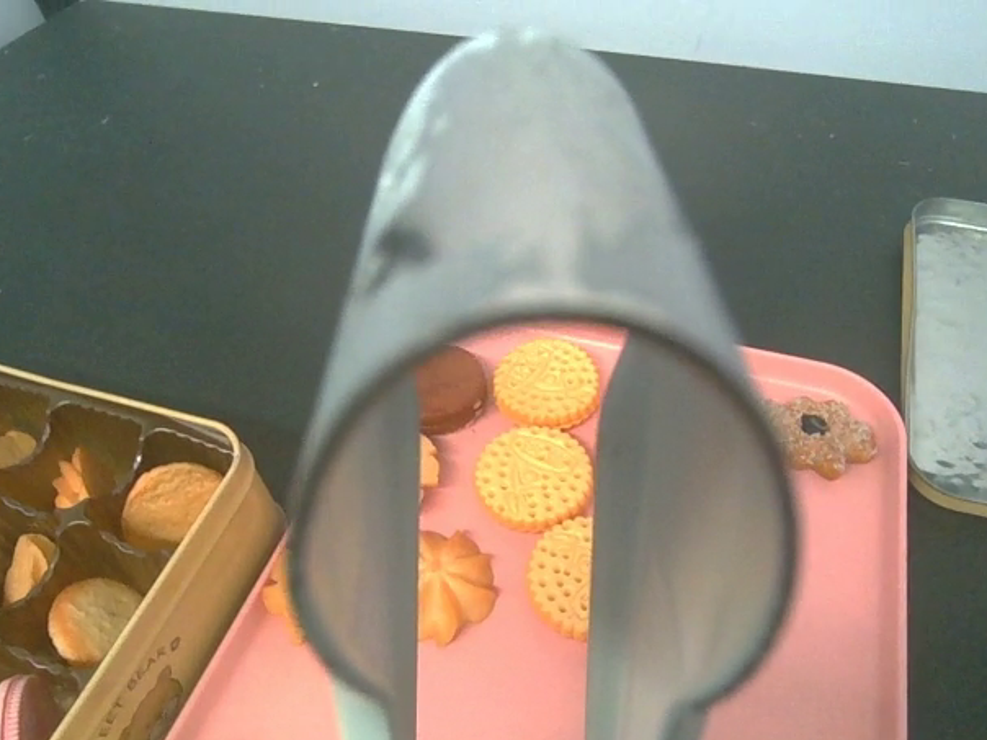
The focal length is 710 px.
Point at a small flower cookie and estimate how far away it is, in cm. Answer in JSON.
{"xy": [824, 436], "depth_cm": 28.7}
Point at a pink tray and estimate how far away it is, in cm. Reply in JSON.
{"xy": [809, 726], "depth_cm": 22.6}
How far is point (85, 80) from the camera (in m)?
0.570
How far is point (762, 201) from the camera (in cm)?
40.3
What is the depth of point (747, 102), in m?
0.475
